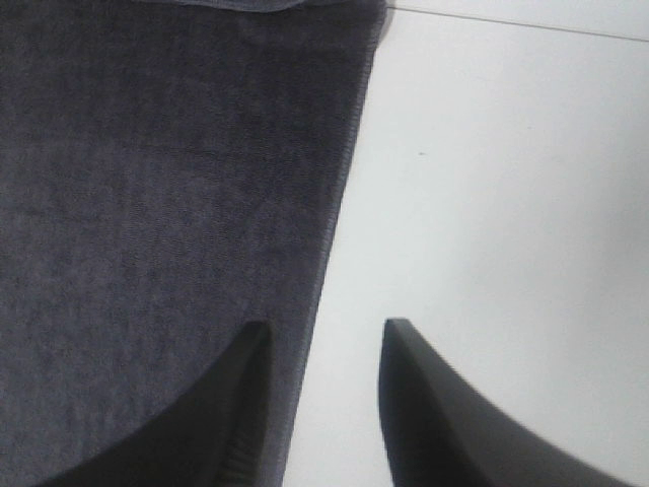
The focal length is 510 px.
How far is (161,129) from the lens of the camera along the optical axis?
0.335m

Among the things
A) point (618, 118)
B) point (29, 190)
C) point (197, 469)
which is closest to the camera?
point (197, 469)

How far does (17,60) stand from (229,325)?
23.8cm

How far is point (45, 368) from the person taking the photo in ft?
1.168

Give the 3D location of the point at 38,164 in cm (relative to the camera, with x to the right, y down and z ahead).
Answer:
(-20.1, -4.3, 35.9)

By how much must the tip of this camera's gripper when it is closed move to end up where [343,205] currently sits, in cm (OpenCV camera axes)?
(1.2, -4.4, 19.9)

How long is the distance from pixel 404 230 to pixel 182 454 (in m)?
0.257

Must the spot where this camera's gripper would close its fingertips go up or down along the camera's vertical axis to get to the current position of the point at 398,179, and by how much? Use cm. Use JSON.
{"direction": "up", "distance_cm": 6.0}

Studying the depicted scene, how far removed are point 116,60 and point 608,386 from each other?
1.195 ft

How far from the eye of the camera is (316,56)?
12.47 inches

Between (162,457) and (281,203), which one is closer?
(162,457)

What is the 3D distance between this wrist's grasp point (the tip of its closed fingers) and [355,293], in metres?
0.199

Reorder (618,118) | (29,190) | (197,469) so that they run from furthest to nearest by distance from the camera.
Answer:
(29,190)
(618,118)
(197,469)

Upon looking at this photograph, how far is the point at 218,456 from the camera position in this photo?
6.6 cm

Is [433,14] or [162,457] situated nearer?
[162,457]

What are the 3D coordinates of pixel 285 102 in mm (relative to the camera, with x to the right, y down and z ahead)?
(-25, -78, 321)

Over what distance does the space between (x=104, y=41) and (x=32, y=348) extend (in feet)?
0.713

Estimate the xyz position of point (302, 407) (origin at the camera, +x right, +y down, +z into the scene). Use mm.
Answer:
(-14, 115, 324)

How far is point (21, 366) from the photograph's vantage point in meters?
0.359

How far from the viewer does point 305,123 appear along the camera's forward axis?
318 mm

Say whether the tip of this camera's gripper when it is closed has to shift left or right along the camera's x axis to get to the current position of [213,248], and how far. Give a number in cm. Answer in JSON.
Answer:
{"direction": "left", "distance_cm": 7.4}

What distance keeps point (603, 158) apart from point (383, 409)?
0.795 feet

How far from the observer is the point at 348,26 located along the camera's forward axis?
0.313 meters

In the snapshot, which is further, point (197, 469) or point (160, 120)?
point (160, 120)

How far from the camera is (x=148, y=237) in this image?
1.125ft

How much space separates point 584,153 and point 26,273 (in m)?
0.372

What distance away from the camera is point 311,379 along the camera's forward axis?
32.3 centimetres
